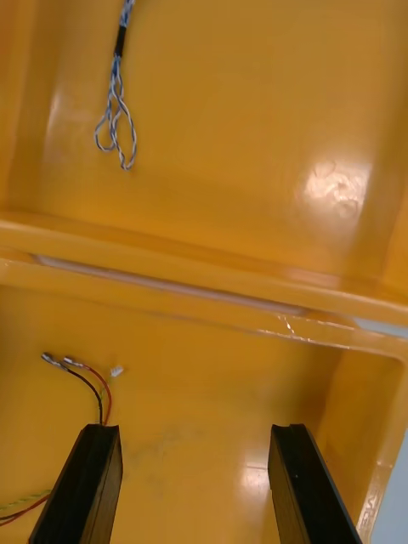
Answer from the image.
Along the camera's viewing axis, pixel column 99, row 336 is 26.3 cm out.
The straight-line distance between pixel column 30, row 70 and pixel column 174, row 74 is 9.9 cm.
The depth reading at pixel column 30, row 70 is 22.8 cm.
